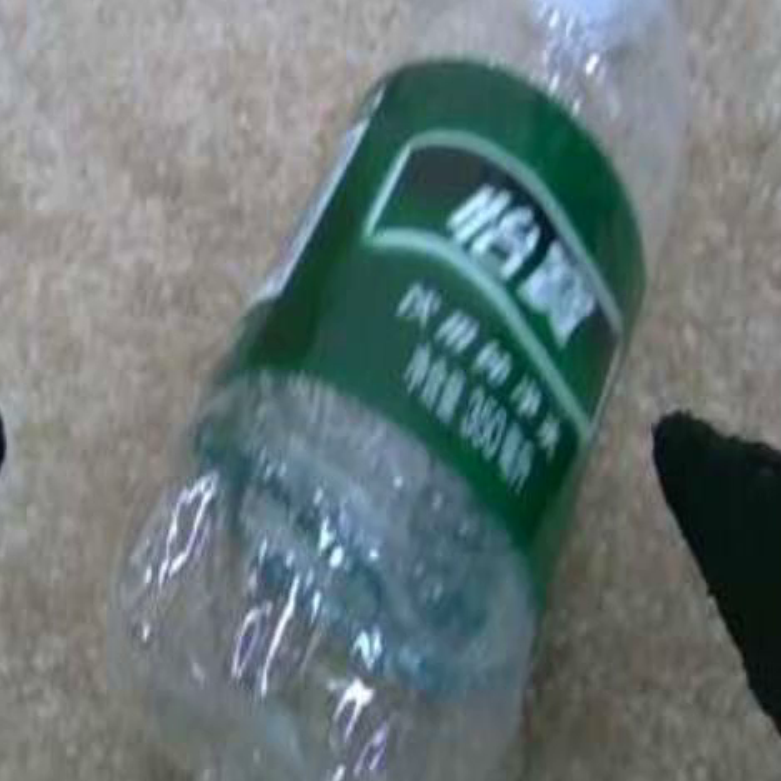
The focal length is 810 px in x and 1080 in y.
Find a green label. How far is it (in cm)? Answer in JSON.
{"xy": [458, 288], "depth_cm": 11.2}
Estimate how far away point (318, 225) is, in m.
0.13
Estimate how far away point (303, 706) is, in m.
0.11
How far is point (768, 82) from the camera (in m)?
0.19
